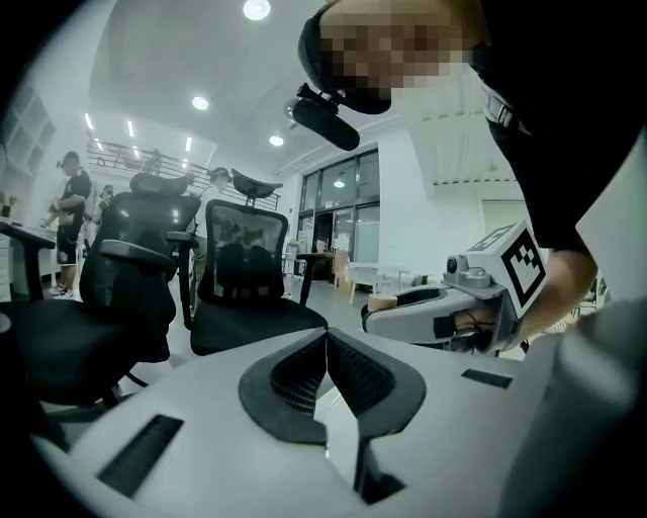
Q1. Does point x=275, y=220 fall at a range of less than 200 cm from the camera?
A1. Yes

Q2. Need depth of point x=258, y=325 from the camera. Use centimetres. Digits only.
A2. 52.9

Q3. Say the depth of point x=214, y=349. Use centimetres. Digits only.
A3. 34.5

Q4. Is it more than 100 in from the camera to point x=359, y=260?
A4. Yes

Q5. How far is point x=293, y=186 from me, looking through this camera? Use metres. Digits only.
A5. 5.998

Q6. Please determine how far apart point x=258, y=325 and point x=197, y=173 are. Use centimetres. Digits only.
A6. 628.0

